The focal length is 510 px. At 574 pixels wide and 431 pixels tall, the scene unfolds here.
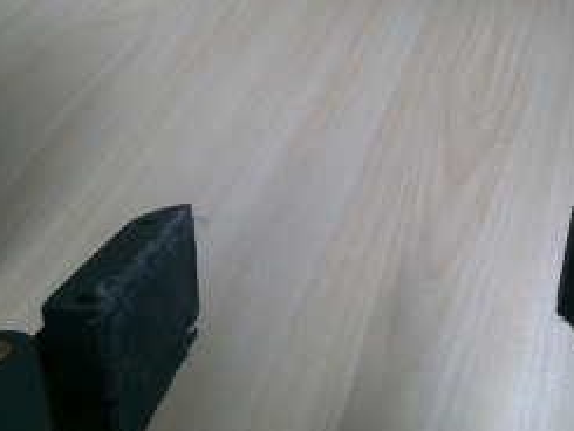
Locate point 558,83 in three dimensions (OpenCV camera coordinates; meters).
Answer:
(0.128, -0.062, 0.226)

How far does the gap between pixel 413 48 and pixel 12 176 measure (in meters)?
0.180

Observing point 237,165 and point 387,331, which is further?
point 237,165

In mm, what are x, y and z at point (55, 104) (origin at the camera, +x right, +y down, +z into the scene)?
(-95, -46, 219)

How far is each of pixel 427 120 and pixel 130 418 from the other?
174mm

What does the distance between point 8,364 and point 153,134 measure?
15.1cm

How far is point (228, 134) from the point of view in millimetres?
209

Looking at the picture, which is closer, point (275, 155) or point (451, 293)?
point (451, 293)

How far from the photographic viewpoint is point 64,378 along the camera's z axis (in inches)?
2.87

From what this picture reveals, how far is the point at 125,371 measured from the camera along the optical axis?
76 millimetres

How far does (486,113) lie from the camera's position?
21.5 cm

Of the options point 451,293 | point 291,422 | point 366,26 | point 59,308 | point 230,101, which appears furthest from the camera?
point 366,26

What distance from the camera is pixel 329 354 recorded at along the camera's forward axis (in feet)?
0.522

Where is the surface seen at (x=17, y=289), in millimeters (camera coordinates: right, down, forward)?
(-86, 24, 173)

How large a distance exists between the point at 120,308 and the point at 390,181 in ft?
0.456

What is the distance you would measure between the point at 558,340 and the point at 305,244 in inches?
3.56

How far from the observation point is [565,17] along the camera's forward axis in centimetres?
25.4

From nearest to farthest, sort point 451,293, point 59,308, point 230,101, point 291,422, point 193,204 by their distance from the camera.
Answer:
1. point 59,308
2. point 291,422
3. point 451,293
4. point 193,204
5. point 230,101

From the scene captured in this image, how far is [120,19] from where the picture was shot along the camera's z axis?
9.83 inches

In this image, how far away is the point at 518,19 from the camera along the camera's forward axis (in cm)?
25.2

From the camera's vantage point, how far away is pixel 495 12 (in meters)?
0.255
